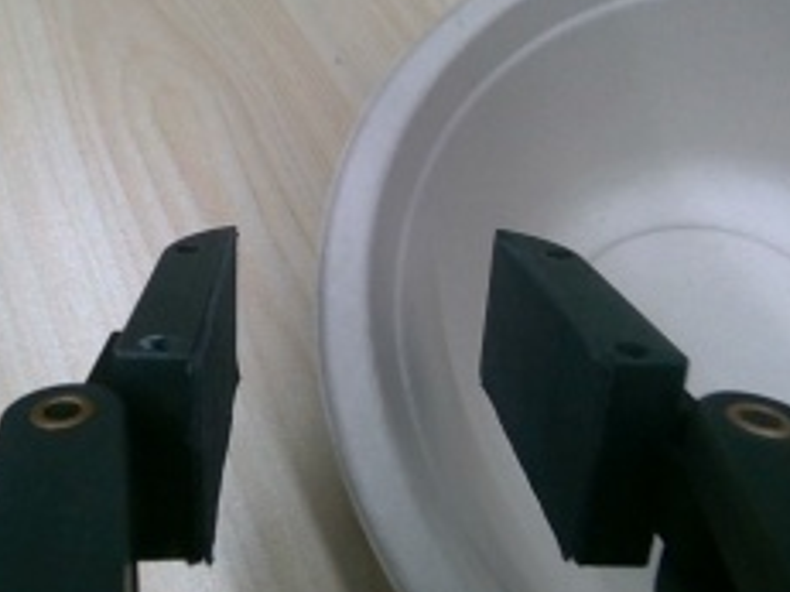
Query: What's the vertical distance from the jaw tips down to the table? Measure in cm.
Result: Approx. 3.3 centimetres
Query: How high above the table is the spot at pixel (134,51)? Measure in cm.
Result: Approx. 0.0 centimetres
